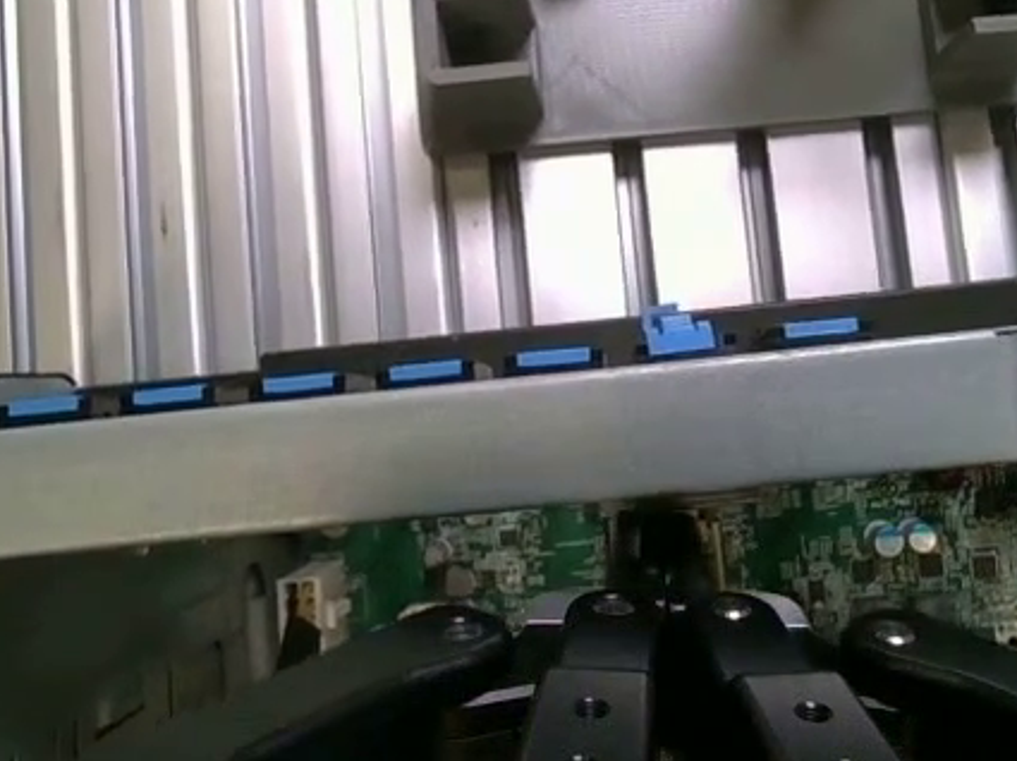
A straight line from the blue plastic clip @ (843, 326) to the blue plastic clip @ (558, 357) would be 0.04 m long.
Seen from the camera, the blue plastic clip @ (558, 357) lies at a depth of 0.14 m.
